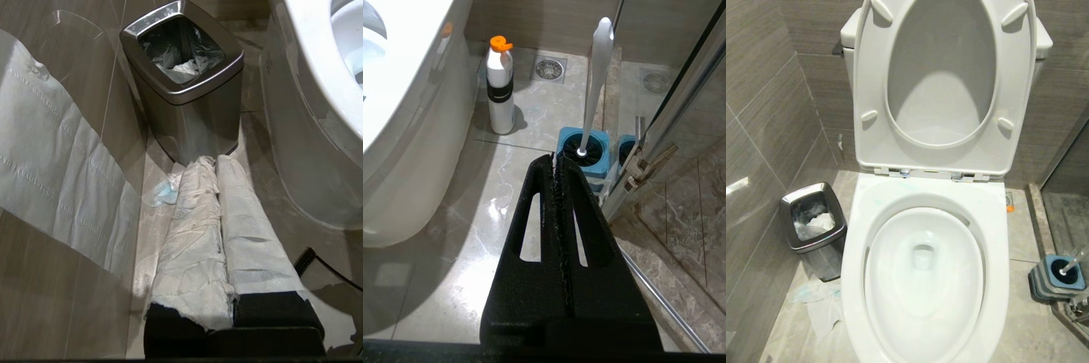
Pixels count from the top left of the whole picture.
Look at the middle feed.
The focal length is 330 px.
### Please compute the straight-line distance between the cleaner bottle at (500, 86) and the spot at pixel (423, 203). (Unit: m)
It comes to 0.294m.

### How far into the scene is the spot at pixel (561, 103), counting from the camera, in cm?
Roughly 89.9cm.

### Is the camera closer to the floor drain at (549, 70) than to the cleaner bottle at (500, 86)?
no

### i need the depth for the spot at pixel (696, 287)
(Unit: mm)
I'd say 659mm.

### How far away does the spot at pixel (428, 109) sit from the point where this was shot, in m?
Close to 0.478m.

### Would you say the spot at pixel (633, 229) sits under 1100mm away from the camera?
yes

